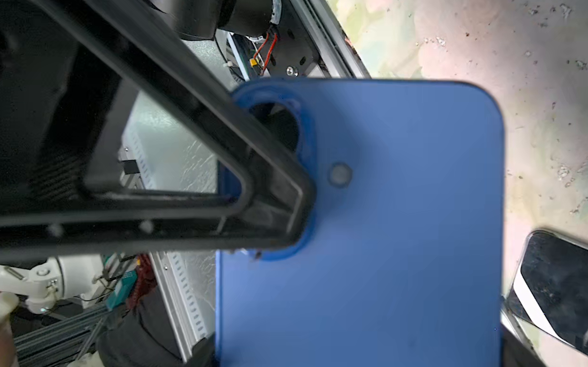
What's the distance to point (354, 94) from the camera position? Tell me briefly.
About 7.8 cm from the camera.
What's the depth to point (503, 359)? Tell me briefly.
Roughly 7.7 cm from the viewpoint.
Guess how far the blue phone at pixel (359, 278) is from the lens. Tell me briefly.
About 8.2 cm.
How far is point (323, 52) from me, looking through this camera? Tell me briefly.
I'd estimate 34.9 cm.
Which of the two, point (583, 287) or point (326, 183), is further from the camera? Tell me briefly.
Point (583, 287), by depth.
